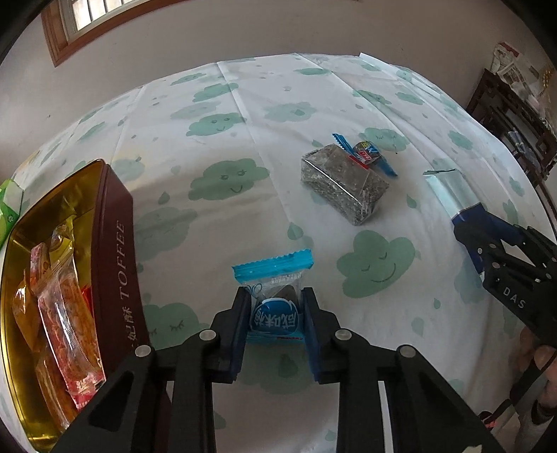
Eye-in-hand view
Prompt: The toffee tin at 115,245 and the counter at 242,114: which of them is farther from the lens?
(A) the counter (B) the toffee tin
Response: A

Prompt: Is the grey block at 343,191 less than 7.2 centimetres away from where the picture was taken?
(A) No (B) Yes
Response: A

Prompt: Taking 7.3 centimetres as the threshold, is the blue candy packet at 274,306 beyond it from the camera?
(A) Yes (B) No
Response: A

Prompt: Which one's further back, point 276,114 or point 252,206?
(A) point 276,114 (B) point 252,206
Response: A

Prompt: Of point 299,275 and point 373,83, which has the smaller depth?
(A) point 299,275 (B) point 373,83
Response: A

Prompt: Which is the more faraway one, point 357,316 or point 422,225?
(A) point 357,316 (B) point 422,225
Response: B

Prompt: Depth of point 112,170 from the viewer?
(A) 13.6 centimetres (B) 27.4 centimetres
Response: A

